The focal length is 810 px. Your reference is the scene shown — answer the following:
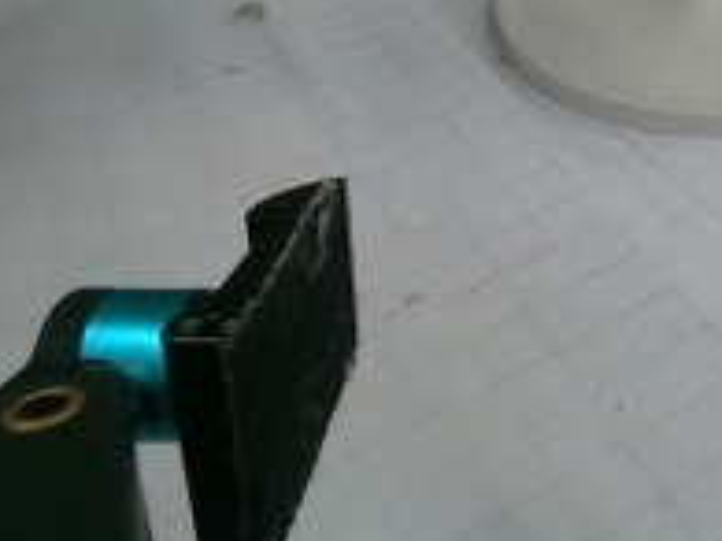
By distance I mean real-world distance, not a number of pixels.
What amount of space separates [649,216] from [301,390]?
0.232m

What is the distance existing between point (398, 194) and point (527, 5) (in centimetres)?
13.0

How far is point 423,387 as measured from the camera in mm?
265

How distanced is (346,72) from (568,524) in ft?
0.820

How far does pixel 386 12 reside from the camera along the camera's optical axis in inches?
16.79

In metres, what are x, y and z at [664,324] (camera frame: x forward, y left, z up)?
(0.256, -0.100, -0.018)

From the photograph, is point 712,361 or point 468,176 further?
point 468,176

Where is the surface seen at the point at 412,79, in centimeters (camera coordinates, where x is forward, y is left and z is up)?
(38.0, -2.5, 9.1)

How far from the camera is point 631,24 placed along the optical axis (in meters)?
0.353

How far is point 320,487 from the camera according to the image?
9.92 inches

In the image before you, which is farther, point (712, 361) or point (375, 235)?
point (375, 235)

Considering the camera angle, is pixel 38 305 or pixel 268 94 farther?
pixel 268 94

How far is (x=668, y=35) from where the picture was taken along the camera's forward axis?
34.1cm

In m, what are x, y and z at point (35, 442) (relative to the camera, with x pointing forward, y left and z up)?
(0.066, 0.023, -0.012)

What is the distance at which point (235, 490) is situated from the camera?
0.246 feet

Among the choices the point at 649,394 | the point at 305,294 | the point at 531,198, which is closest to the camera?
the point at 305,294

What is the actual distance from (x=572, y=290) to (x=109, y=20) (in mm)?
336

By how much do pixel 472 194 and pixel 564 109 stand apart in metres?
0.063

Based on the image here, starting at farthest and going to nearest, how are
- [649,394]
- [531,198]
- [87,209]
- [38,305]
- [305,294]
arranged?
[87,209]
[38,305]
[531,198]
[649,394]
[305,294]

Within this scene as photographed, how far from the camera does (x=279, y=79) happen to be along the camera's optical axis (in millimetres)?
404

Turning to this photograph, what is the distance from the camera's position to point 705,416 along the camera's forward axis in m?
0.231

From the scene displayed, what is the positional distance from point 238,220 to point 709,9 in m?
0.233

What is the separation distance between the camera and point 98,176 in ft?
1.261
